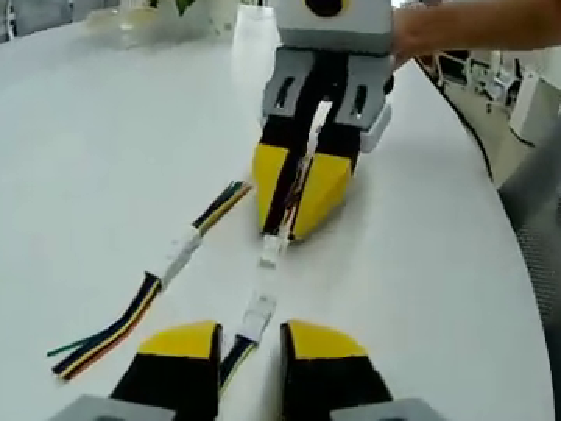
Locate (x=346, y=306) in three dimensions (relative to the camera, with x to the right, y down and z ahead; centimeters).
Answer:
(3.3, 4.8, 15.8)

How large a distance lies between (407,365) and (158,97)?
13.66 inches

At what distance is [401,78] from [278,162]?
1.614 feet

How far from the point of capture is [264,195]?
17.8cm

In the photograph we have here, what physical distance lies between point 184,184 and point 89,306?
11.0cm

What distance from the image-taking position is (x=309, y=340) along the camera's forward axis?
10.3cm

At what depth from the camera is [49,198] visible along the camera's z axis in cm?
18.2

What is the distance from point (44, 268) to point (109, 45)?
1.936 feet

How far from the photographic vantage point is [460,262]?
0.623ft

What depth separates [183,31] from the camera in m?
0.601

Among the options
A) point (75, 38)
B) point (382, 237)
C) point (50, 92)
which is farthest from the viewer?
point (75, 38)

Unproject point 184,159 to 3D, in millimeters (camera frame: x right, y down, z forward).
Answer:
(-73, -38, 242)

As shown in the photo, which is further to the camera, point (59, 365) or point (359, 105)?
point (359, 105)

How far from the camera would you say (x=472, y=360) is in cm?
13.4

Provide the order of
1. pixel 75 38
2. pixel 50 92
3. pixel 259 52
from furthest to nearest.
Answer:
pixel 75 38, pixel 259 52, pixel 50 92

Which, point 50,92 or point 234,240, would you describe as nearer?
point 234,240

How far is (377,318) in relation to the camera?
153 millimetres

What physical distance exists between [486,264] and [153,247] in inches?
8.28

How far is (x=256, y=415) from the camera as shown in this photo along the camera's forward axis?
0.110 meters

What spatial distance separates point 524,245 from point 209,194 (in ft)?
0.856

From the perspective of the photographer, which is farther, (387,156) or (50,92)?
(50,92)

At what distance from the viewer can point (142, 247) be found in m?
0.168

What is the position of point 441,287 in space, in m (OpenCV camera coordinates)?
(0.094, 0.047, 0.173)
